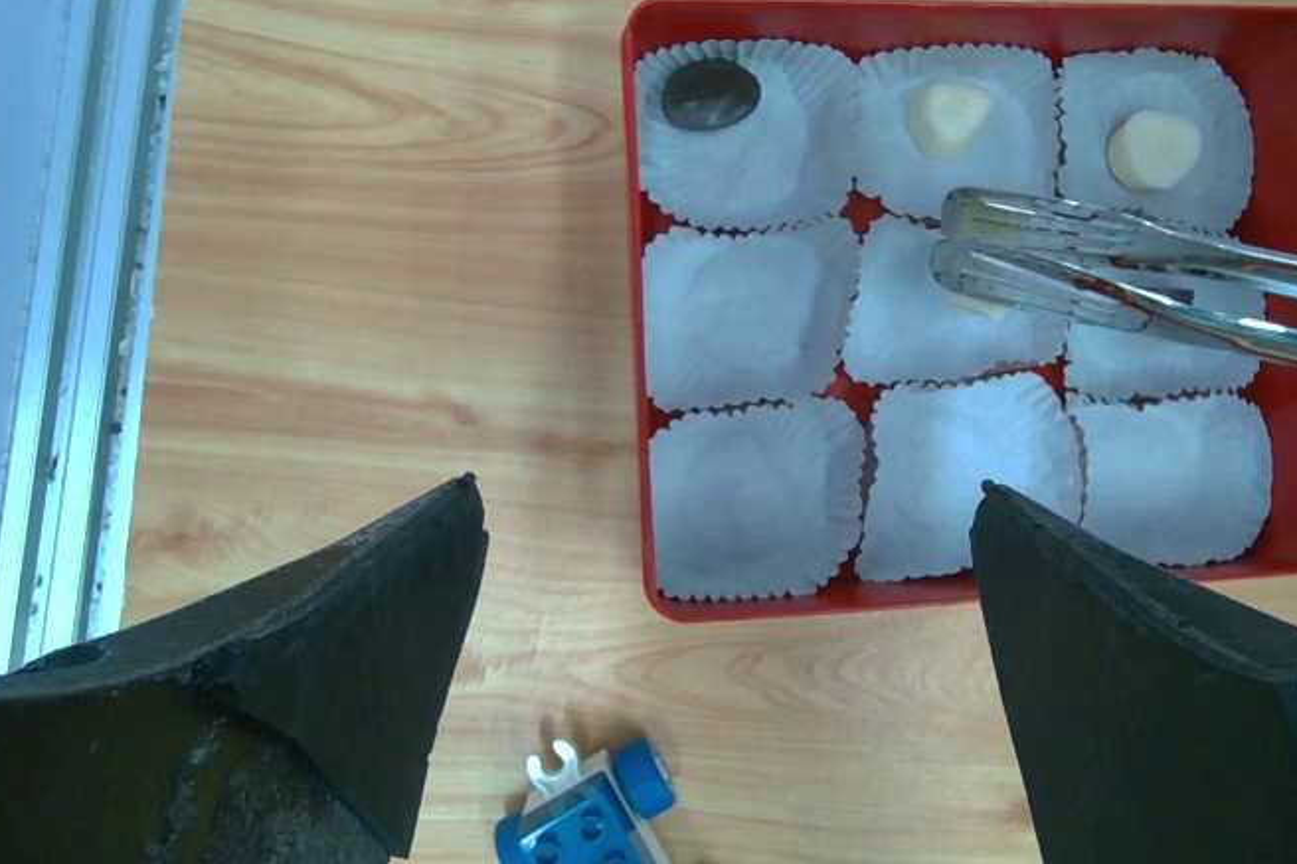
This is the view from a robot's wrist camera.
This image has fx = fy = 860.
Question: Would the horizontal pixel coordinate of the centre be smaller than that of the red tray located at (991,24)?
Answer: yes

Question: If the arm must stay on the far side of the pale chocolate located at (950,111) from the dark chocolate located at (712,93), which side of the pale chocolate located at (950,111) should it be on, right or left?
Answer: right

